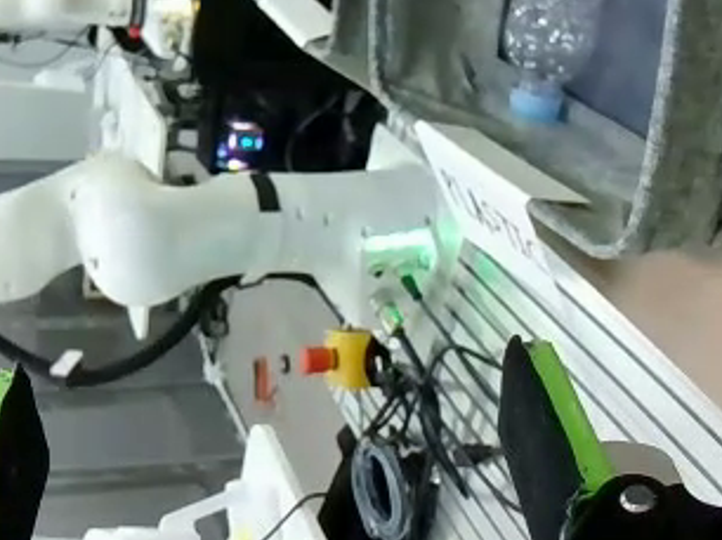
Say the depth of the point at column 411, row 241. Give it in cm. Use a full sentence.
Seen from the camera, the point at column 411, row 241 lies at a depth of 93.3 centimetres.
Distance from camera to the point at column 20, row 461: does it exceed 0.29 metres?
No
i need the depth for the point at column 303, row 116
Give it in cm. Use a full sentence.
The point at column 303, row 116 appears at a camera distance of 259.0 centimetres.
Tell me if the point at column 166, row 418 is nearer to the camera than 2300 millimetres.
No
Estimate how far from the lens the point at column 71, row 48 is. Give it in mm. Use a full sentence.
The distance between the lens and the point at column 71, row 48 is 2726 millimetres.
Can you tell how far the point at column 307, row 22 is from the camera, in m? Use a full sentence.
The range from the camera to the point at column 307, row 22 is 0.726 metres.
